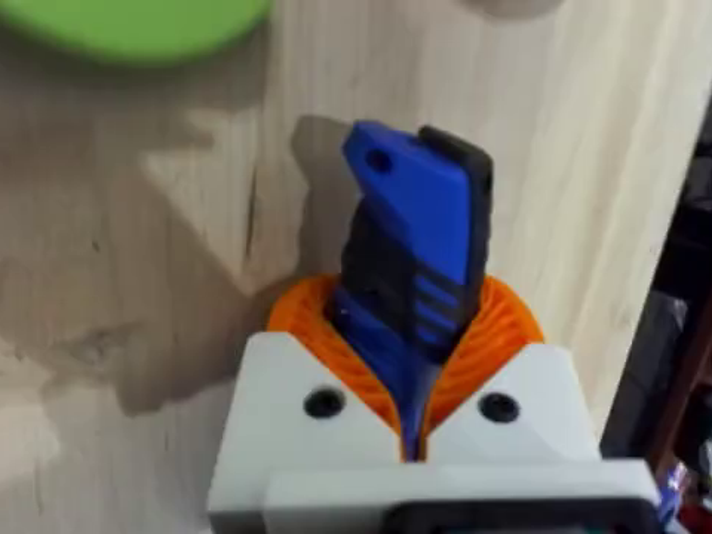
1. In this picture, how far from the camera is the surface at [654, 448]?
about 89.8 cm
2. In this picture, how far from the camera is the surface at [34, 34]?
about 11.5 cm
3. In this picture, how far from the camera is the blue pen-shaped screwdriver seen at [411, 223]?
about 15.6 cm
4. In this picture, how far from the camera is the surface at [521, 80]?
about 22.8 cm
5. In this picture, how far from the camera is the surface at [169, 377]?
about 18.1 cm
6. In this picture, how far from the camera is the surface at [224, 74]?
about 15.6 cm
